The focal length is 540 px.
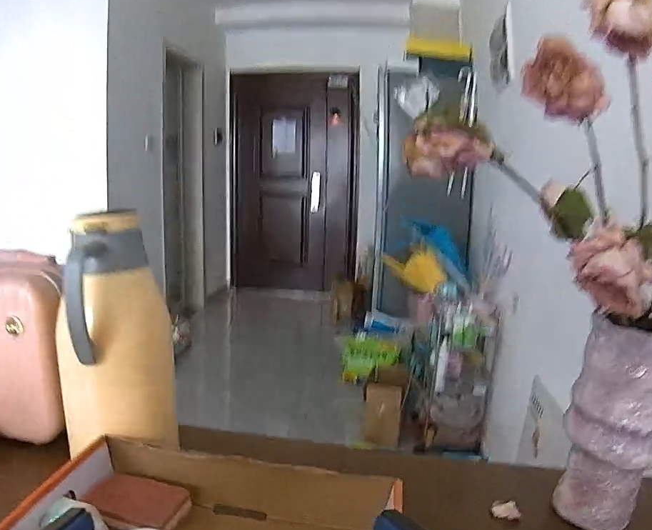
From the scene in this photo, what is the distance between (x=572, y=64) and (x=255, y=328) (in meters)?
3.697

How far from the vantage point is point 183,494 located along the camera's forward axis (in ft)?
1.613

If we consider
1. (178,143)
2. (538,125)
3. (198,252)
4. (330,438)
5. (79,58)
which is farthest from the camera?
(198,252)

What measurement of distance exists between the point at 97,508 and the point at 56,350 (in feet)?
0.748

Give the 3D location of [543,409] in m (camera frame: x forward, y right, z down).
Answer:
(1.376, 0.624, 0.370)

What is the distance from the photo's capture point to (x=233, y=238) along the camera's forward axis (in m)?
4.993

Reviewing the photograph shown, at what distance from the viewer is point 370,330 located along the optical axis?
304.2 centimetres

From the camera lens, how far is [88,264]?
1.691 ft

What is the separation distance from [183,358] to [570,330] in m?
2.505

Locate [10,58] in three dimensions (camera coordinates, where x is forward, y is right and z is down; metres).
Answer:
(2.649, -1.788, -1.369)

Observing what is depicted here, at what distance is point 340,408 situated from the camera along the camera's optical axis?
8.638ft

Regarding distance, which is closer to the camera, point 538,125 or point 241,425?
point 538,125

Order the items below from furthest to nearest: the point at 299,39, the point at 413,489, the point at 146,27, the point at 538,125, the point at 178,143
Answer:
the point at 299,39
the point at 178,143
the point at 146,27
the point at 538,125
the point at 413,489

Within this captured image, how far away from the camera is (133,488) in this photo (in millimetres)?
492

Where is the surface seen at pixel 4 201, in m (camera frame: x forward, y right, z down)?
(2.787, -1.887, -0.475)

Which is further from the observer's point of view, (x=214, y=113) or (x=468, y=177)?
(x=214, y=113)

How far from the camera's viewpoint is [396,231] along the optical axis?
310.9cm

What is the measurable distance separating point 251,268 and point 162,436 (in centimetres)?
447.5

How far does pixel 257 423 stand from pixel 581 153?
1868 millimetres

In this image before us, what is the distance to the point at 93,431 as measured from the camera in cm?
53.5

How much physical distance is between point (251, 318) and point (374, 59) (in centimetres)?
256.0

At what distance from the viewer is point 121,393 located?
533 mm

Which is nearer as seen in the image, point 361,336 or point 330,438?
point 330,438
